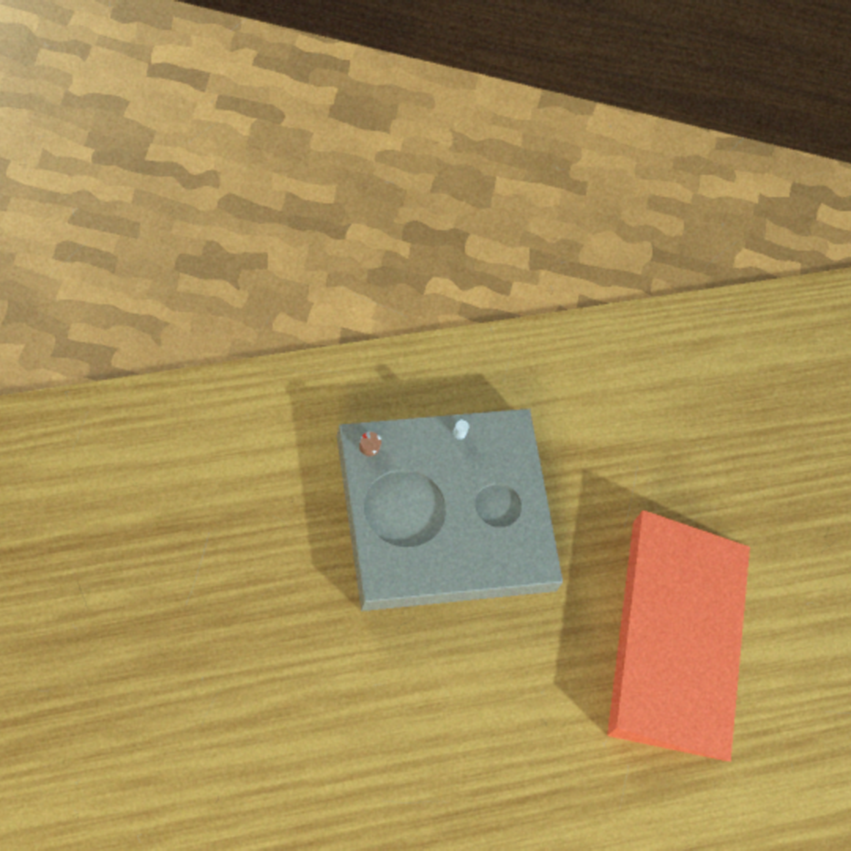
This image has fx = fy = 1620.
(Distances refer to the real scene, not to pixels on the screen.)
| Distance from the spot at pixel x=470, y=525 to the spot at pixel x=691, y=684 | 11.8 cm |
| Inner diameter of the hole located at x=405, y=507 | 3.7 cm |
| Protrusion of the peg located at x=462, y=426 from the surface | 0.8 cm |
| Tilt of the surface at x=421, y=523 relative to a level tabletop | 0° |
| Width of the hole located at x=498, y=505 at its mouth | 2.1 cm |
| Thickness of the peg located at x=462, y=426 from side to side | 0.6 cm |
